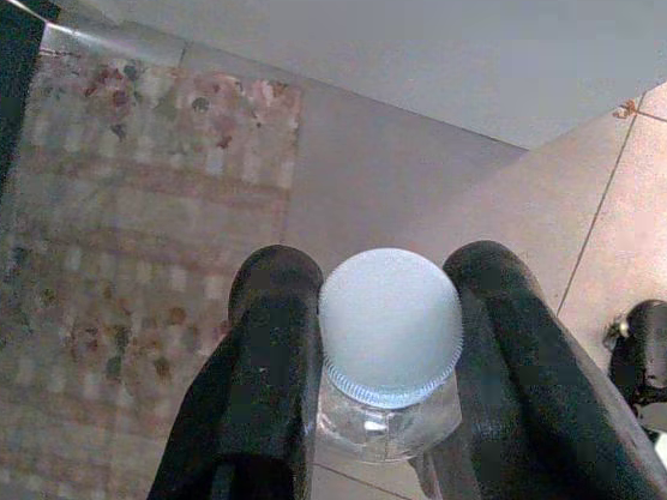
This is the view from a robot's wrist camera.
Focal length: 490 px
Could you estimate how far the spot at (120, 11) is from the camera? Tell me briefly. The spot at (120, 11) lies at roughly 62.3 centimetres from the camera.
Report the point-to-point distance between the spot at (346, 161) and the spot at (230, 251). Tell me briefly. Straight-line distance, the spot at (346, 161) to the spot at (230, 251): 20.1 centimetres.
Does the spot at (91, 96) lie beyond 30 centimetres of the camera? yep
